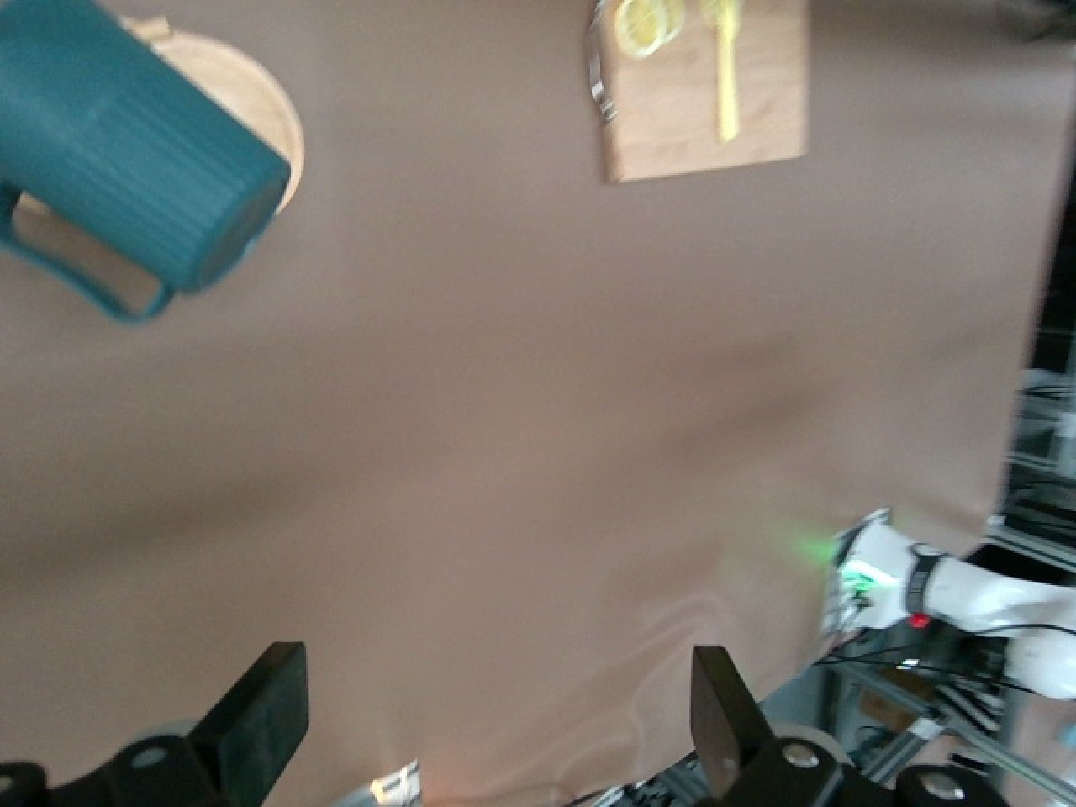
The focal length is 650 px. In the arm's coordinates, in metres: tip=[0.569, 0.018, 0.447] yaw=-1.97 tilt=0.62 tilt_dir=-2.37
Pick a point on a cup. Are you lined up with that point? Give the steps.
Cup: pixel (135, 160)
Going straight down, the gripper lands at: (220, 347)
Offset right in the image ≈ -0.041 m
Offset up in the image ≈ 0.134 m
Image right, in the arm's axes = (cos(yaw), sin(yaw)) = (cos(-1.97), sin(-1.97)) = (-0.389, -0.921)
Image up, in the arm's axes = (-sin(yaw), cos(yaw)) = (0.921, -0.389)
Move = offset right × image right + offset up × image up = -0.041 × (-0.389, -0.921) + 0.134 × (0.921, -0.389) = (0.139, -0.014) m
Target = tip + move = (0.569, 0.018) + (0.139, -0.014) = (0.708, 0.004) m
Length of the move = √(0.139² + (-0.014)²) = 0.140 m
Lined up (within 0.02 m)? 0.140 ≥ 0.02, so no
